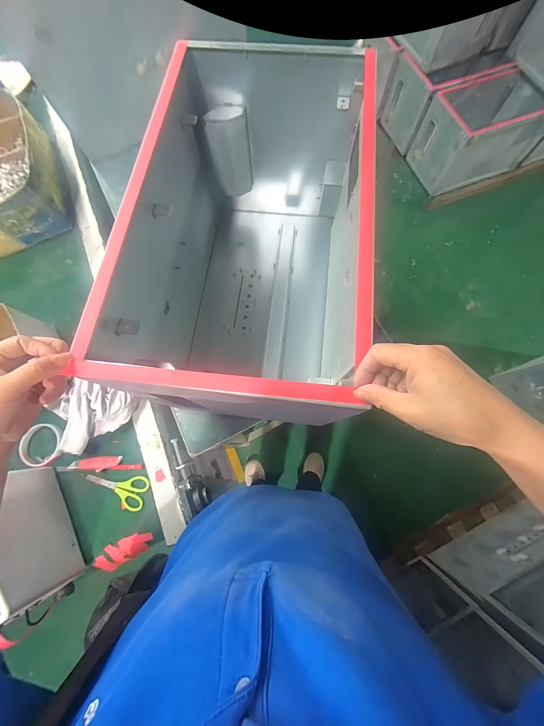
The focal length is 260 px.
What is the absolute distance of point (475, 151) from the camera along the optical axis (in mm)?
1248

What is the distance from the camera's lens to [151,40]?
62.4cm

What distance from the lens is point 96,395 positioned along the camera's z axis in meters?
0.496

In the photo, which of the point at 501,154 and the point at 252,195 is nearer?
the point at 252,195

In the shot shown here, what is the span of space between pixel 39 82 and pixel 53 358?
2.659 ft

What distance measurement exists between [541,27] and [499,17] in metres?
0.195

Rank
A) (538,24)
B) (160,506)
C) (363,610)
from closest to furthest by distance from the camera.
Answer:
(363,610) → (160,506) → (538,24)

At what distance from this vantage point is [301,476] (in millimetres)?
1183

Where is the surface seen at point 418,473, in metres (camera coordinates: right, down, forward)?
(0.625, 0.472, 1.123)

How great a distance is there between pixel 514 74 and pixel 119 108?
5.928 feet

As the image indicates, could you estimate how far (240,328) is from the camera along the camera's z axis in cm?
60.7

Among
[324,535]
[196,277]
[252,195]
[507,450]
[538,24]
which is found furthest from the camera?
[538,24]

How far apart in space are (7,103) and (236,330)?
959 mm

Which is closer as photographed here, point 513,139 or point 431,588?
point 431,588

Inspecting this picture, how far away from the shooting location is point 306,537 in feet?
1.023

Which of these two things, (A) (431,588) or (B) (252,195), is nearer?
(B) (252,195)

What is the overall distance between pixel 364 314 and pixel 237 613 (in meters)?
0.274

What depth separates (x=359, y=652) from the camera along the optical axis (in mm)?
172

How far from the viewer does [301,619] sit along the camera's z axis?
18.7 cm

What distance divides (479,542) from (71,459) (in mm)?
1303

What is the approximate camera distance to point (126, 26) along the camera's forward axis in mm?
584

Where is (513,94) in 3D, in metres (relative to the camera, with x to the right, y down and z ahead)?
(1.298, -1.440, 1.415)

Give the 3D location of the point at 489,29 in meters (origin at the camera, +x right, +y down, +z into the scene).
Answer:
(1.023, -1.563, 1.238)
